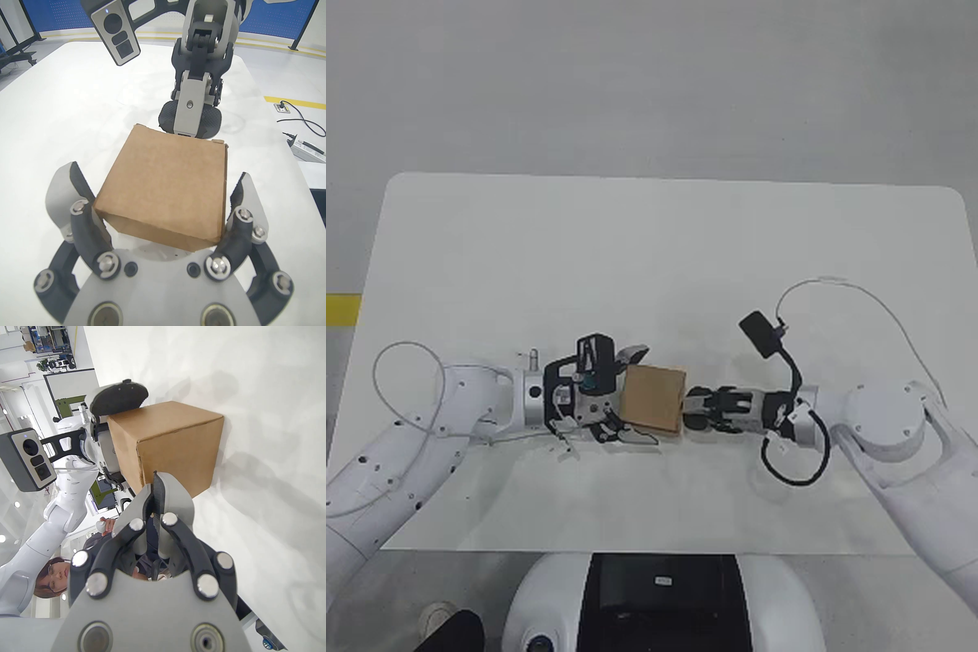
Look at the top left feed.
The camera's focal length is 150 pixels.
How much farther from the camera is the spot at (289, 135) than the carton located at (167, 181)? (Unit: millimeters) ~953 mm
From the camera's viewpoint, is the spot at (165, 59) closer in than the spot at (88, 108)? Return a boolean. False
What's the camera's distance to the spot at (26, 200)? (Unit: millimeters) ~169 mm
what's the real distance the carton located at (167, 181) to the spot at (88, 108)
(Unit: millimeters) ~256 mm
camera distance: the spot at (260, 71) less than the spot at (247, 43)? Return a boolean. True
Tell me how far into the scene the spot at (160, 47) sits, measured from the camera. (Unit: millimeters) ~470 mm
